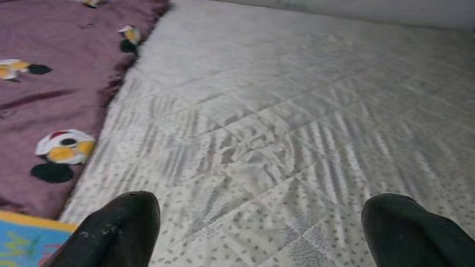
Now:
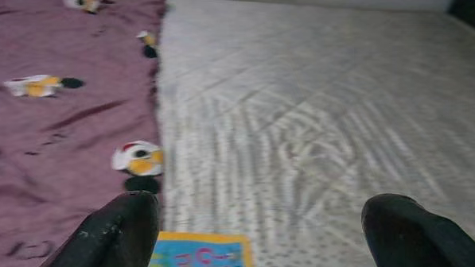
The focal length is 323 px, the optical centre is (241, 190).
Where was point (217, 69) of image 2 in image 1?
[191, 69]
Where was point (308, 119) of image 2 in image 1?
[262, 127]
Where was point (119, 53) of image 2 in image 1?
[96, 45]
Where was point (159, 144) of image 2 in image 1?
[95, 135]
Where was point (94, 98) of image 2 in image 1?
[50, 85]
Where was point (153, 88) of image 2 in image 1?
[116, 81]
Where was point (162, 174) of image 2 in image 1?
[83, 164]
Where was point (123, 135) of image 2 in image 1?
[60, 122]
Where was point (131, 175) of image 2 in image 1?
[47, 161]
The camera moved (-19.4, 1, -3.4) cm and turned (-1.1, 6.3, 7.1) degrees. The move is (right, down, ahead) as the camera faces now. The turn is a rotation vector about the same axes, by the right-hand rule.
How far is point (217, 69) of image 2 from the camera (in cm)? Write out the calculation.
Same point in image 1: (191, 69)
Lens distortion: small
Corrected for the turn = (191, 69) rotated by (1.1, -6.3, -7.1) degrees = (138, 68)
Disparity in x = 138 - 217 = -79 px
Pixels from centre = 138 - 241 = -103 px
Depth = (focal length × move right - pixels from centre × move ahead) / disparity = (323 × (-19.4) - (-103) × (-3.4)) / (-79) = (-6266.2 - 350.2) / (-79) = -6616.4 / (-79) = 83.8 cm
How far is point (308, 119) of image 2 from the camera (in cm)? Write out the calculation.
Same point in image 1: (262, 127)
Lens distortion: small
Corrected for the turn = (262, 127) rotated by (1.1, -6.3, -7.1) degrees = (218, 121)
Disparity in x = 218 - 308 = -90 px
Pixels from centre = 218 - 241 = -23 px
Depth = (focal length × move right - pixels from centre × move ahead) / disparity = (323 × (-19.4) - (-23) × (-3.4)) / (-90) = (-6266.2 - 78.2) / (-90) = -6344.4 / (-90) = 70.5 cm
